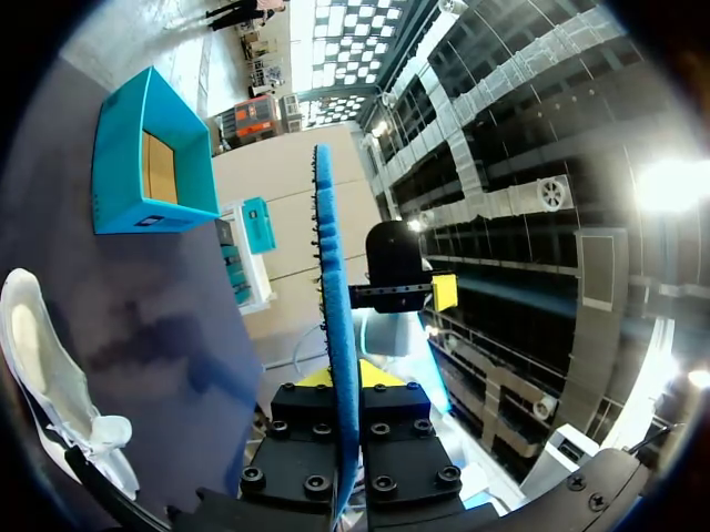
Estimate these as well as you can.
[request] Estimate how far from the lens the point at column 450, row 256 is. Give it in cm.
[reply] 621 centimetres.
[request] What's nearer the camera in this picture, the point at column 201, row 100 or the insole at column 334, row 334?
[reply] The insole at column 334, row 334.
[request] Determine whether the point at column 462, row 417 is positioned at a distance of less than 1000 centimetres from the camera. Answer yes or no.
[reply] Yes.
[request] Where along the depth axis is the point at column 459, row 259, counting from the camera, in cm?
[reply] 587 centimetres.
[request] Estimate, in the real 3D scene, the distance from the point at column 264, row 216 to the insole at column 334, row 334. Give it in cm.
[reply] 171 centimetres.
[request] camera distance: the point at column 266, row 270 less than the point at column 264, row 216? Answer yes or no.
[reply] No.
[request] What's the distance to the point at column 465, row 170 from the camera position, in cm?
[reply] 440 centimetres.
